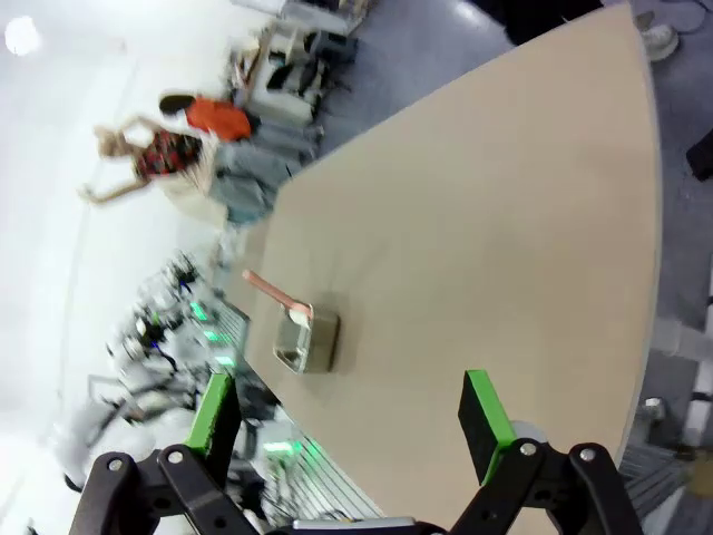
Pixel (223,148) is how far from the camera?
[A] 1.14 m
[B] 3.21 m
[C] 0.68 m
[D] 1.92 m

D

Would you say the table seen at (479,223) or pixel (21,260) is farther from the camera?
[A] pixel (21,260)
[B] the table seen at (479,223)

A

distance the table seen at (479,223) and pixel (534,239)
[A] 0.08 m
[B] 0.02 m
[C] 0.04 m

A

